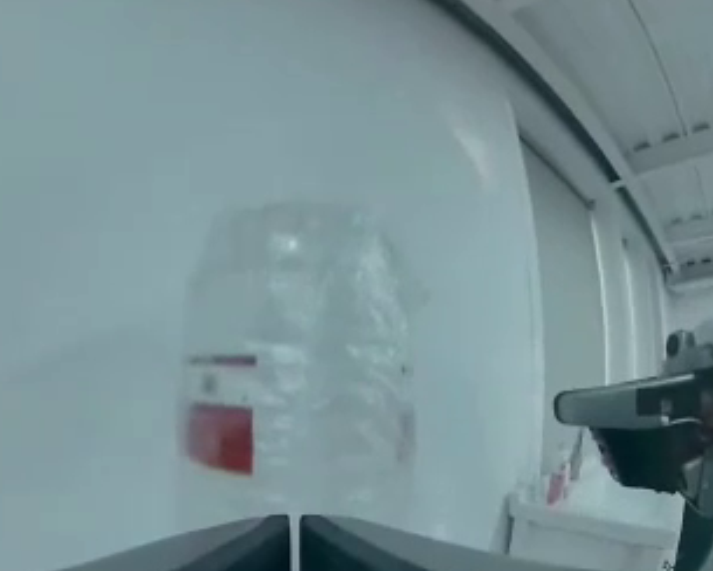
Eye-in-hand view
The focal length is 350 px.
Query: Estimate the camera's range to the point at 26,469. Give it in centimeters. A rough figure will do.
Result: 32 centimeters
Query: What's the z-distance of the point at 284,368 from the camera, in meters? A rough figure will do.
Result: 0.27 meters
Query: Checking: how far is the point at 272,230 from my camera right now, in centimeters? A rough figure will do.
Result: 31 centimeters
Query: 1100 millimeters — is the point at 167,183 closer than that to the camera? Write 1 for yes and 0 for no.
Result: 1
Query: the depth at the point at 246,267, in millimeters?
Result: 299 millimeters
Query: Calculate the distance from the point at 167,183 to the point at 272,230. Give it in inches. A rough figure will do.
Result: 14 inches
